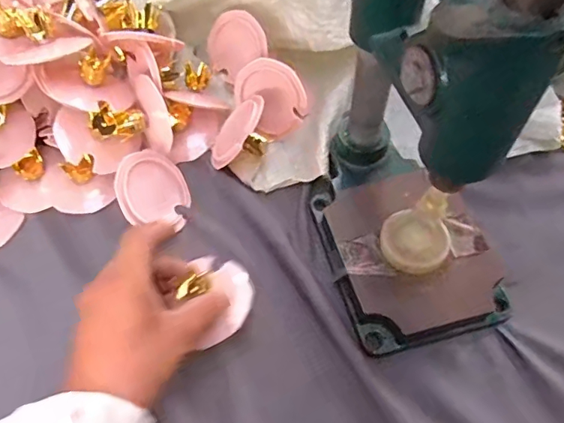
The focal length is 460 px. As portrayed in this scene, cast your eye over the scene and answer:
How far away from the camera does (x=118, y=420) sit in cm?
23.6

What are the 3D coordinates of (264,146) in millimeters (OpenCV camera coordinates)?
(-18, -64, 454)

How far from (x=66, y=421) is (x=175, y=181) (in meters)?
0.23

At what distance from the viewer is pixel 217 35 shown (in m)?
0.47

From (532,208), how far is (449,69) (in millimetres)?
240

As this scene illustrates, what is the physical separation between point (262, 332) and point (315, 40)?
284 millimetres

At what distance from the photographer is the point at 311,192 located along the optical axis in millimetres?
422

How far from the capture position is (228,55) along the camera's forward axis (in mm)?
477

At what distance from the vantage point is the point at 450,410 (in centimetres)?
33.1

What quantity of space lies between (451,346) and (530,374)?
2.14 inches

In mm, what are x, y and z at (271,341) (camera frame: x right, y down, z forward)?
(-8, 100, 356)

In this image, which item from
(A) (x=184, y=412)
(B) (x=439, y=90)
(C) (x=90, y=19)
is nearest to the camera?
(B) (x=439, y=90)

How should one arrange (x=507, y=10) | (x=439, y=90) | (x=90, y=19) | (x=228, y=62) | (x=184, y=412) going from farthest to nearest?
(x=228, y=62), (x=90, y=19), (x=184, y=412), (x=439, y=90), (x=507, y=10)

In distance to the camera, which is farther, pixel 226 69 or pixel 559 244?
pixel 226 69

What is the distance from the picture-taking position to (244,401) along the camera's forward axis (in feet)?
1.09

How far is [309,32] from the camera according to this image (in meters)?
0.46

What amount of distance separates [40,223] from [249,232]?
0.638 ft

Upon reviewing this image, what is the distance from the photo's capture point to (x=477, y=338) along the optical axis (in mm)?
359

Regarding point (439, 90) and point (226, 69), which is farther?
point (226, 69)

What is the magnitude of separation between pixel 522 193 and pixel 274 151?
0.22 m

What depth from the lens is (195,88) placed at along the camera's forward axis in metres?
0.45

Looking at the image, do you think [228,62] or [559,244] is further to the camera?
[228,62]

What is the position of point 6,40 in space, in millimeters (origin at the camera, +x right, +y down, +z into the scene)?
(-256, -158, 410)
